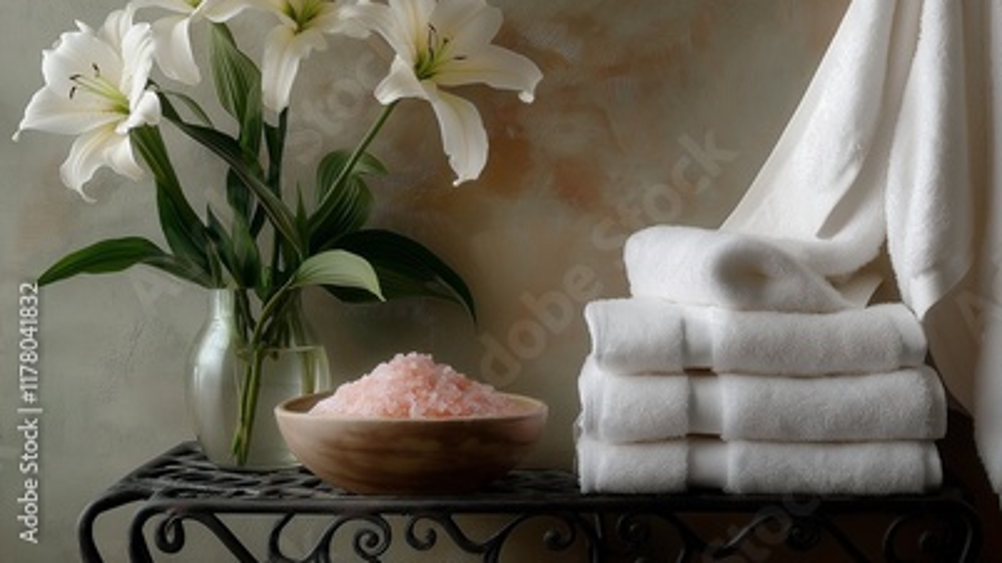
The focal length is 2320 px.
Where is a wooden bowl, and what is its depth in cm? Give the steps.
Location: (410, 447)
Edges: (287, 444), (532, 447)
Size in the image = √((532 − 287)² + (447 − 444)²) = 245 px
Real size ≈ 20.8 cm
Depth = focal length × real size ÷ size in the image = 2320 × 20.8 ÷ 245 = 197.0 cm
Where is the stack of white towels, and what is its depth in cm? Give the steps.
Location: (751, 377)
Edges: (591, 350), (945, 412)
Size in the image = √((945 − 591)² + (412 − 350)²) = 359 px
Real size ≈ 30.7 cm
Depth = focal length × real size ÷ size in the image = 2320 × 30.7 ÷ 359 = 198.4 cm
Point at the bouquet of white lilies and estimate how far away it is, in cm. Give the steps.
Location: (260, 103)
Edges: (16, 138), (539, 73)
Size in the image = √((539 − 16)² + (138 − 73)²) = 527 px
Real size ≈ 48.1 cm
Depth = focal length × real size ÷ size in the image = 2320 × 48.1 ÷ 527 = 211.7 cm
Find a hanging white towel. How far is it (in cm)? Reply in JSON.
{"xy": [968, 175], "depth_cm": 207.1}
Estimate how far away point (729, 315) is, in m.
1.995
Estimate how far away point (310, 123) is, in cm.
223.3
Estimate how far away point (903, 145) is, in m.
2.102
